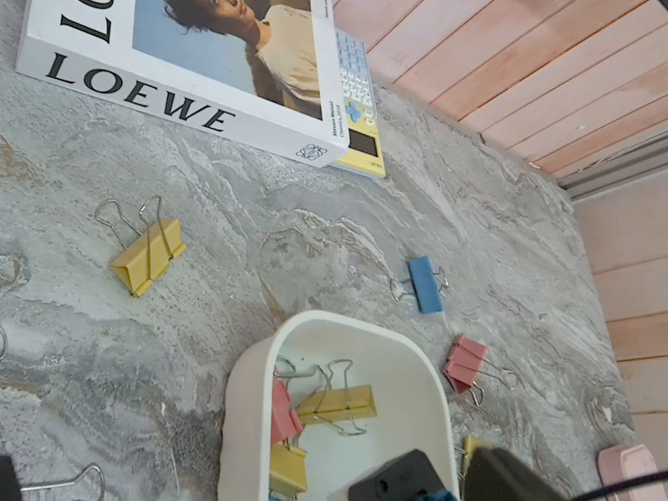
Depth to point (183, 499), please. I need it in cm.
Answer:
28.7cm
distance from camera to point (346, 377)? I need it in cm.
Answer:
39.2cm
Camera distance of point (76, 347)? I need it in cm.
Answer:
26.2cm
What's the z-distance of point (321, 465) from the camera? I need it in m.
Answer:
0.360m
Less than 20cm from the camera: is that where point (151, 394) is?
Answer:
No
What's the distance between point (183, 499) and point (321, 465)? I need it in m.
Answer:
0.108m
